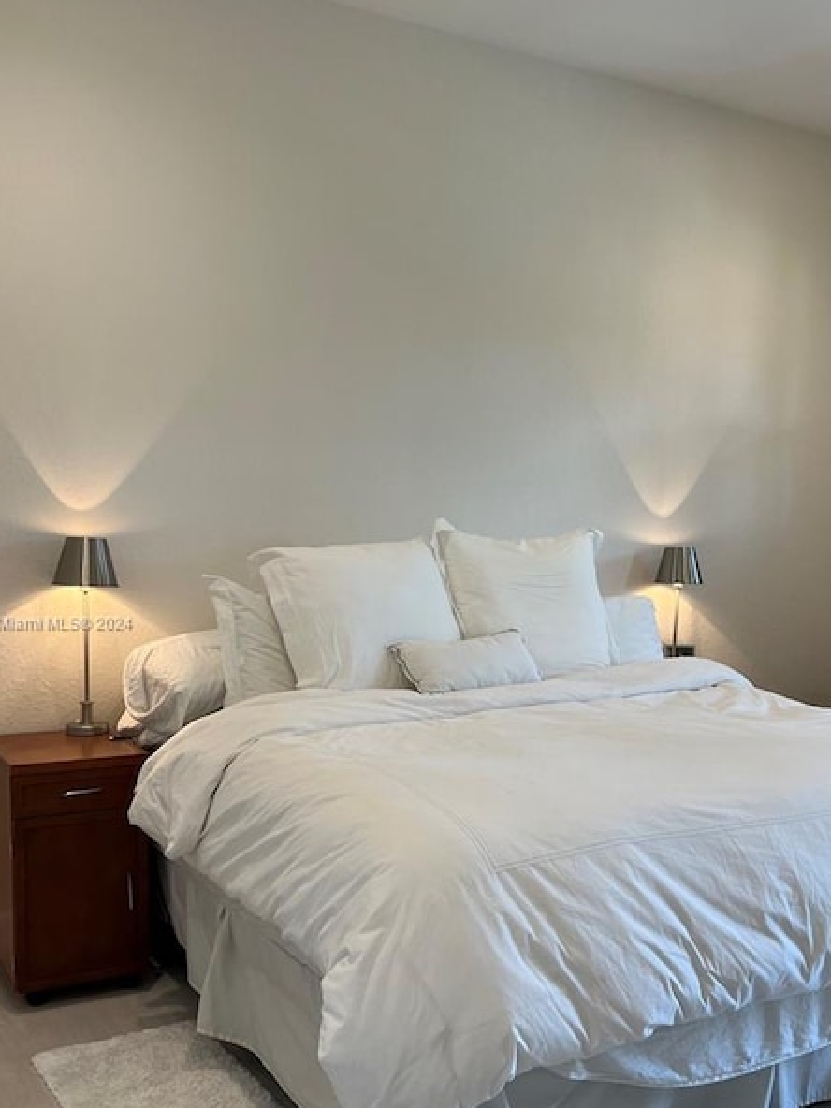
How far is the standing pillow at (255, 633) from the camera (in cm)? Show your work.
Opposite edges: (221, 576), (240, 702)
Real span ~ 34.9 cm
Span in pixels = sqrt((240 - 221)**2 + (702 - 576)**2) = 127 px
Focal length ~ 1200 px
Distance from the camera = focal length * real span / span in pixels = 1200 * 34.9 / 127 = 329.8 cm
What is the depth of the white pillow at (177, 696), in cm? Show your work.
Opposite edges: (157, 638), (157, 745)
Real span ~ 28.6 cm
Span in pixels = 745 - 638 = 107 px
Distance from the camera = focal length * real span / span in pixels = 1200 * 28.6 / 107 = 320.7 cm
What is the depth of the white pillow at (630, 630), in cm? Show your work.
Opposite edges: (629, 595), (637, 663)
Real span ~ 23.0 cm
Span in pixels = sqrt((637 - 629)**2 + (663 - 595)**2) = 68 px
Distance from the camera = focal length * real span / span in pixels = 1200 * 23.0 / 68 = 405.9 cm
